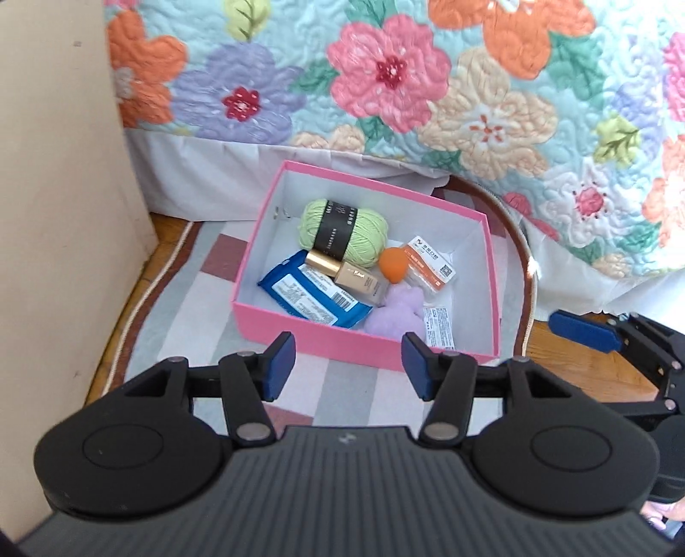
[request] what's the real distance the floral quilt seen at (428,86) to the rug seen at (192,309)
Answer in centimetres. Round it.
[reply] 39
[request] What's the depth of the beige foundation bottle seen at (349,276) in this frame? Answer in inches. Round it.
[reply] 16
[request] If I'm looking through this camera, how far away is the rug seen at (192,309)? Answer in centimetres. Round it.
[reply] 38
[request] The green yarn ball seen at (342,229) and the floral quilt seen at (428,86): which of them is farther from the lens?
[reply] green yarn ball
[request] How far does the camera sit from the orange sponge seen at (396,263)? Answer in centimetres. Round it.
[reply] 42
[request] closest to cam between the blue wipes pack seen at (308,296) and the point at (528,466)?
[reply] point at (528,466)
